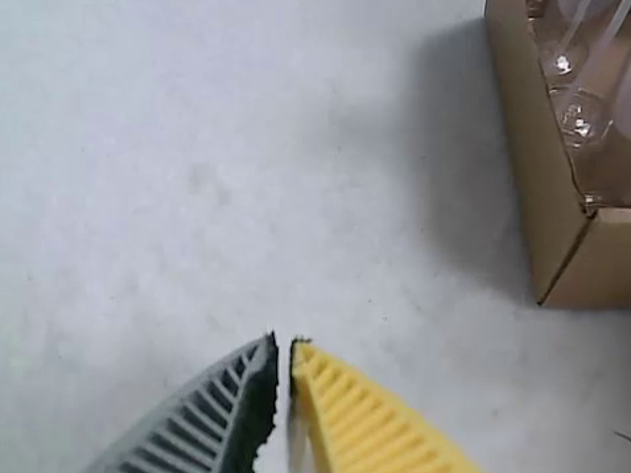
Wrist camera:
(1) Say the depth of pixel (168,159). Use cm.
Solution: Around 23.9 centimetres
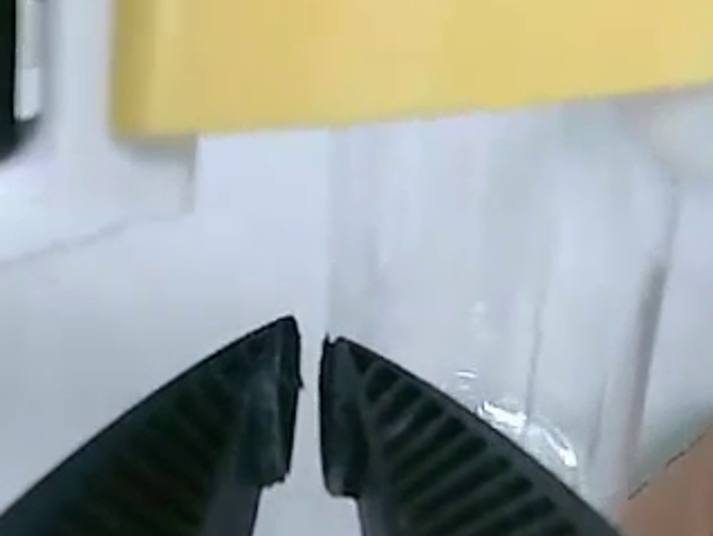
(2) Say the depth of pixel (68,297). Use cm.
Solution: Around 42.9 centimetres
